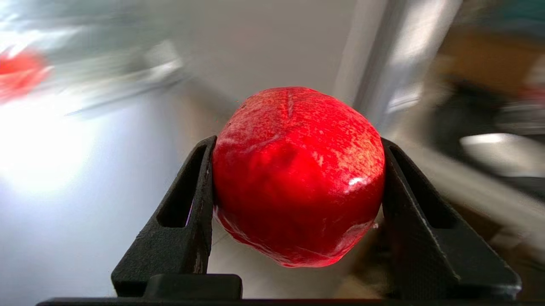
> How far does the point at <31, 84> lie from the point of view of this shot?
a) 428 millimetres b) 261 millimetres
a) 428 millimetres
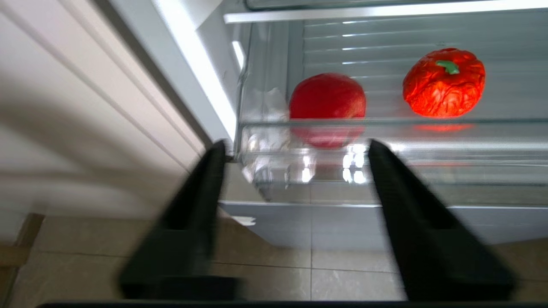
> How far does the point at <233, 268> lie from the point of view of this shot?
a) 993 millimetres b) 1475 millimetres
a) 993 millimetres
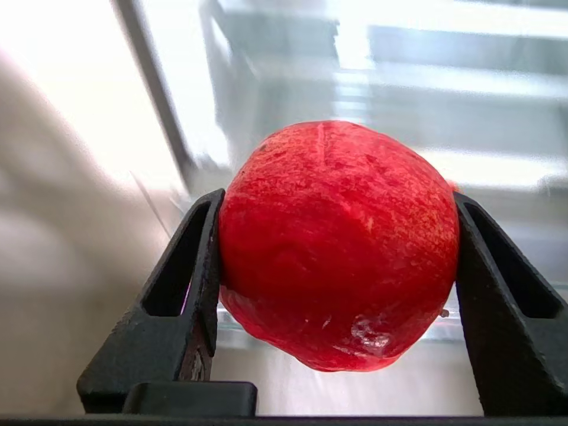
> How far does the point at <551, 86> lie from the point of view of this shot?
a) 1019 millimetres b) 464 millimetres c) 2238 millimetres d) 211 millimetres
b) 464 millimetres
